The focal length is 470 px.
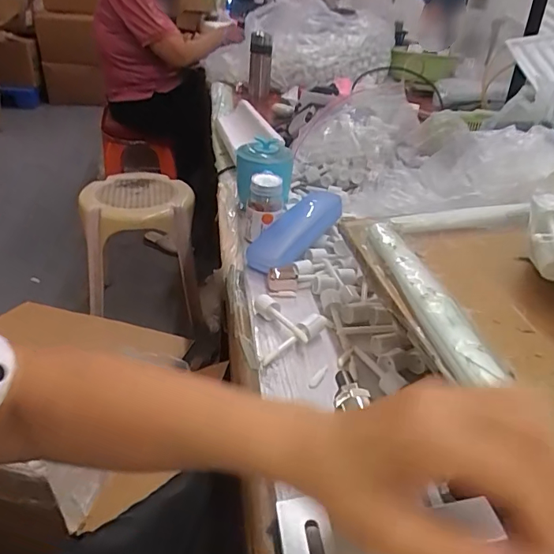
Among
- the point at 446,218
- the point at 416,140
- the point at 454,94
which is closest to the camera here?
the point at 446,218

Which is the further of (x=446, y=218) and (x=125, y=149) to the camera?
(x=125, y=149)

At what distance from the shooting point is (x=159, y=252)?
205.3 centimetres

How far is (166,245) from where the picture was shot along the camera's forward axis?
2027 mm

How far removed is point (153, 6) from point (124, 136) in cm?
52.1

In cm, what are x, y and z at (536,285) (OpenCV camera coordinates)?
(20.3, 0.6, 36.8)

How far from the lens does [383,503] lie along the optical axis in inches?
6.78

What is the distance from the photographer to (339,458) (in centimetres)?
19.0

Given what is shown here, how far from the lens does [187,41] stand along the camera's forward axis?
7.142 ft

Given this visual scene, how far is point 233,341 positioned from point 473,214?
0.870 feet

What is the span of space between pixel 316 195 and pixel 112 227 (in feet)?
2.866

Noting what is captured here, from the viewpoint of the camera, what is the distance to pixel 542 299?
34.9 centimetres

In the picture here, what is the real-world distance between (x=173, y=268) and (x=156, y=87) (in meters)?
0.781

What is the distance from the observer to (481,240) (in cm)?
44.1

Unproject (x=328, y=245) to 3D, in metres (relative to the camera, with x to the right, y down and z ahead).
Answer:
(0.068, -0.042, 0.613)

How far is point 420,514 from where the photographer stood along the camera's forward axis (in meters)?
0.167

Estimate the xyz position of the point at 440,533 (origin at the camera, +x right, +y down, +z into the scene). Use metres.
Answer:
(0.057, 0.090, 0.164)

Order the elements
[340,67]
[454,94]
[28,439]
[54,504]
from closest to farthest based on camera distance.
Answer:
[28,439] → [54,504] → [454,94] → [340,67]

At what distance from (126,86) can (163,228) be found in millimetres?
984

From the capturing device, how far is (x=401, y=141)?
2.486ft

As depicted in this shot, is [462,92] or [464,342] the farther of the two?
[462,92]

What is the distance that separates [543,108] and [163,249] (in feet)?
5.432

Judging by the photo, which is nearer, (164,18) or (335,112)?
(335,112)
